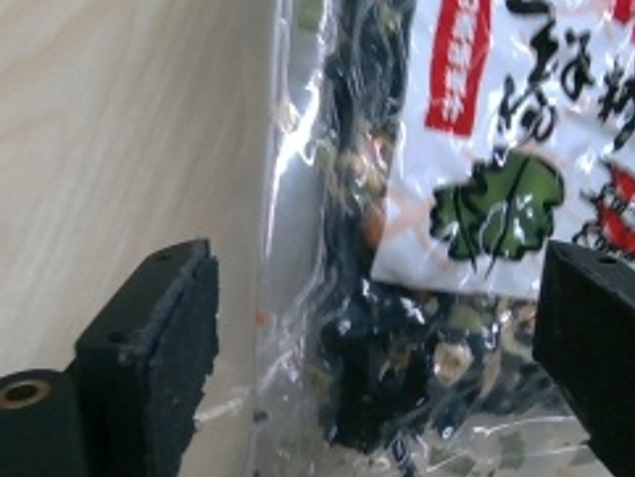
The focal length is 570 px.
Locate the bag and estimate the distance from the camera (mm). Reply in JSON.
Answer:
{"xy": [562, 127], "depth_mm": 133}

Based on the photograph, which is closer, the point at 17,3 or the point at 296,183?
the point at 296,183

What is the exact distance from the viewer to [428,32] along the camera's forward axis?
4.88 inches

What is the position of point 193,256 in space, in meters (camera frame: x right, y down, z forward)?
(-0.020, 0.003, 0.095)

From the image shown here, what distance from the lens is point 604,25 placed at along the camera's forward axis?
5.28 inches

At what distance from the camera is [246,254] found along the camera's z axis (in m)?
0.17

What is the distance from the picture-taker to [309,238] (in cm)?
12.6

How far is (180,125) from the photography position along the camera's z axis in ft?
0.59

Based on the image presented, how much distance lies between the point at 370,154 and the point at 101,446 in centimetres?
8.0

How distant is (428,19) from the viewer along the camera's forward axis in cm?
12.4

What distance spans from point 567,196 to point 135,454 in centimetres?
11.1

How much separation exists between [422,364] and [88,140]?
117mm

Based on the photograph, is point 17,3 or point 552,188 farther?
point 17,3

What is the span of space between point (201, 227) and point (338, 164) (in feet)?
0.20

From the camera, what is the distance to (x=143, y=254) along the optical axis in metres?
0.16

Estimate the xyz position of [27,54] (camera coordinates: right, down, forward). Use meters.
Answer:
(-0.090, -0.058, 0.180)

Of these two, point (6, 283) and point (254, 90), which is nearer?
point (6, 283)

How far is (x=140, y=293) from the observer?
81 millimetres
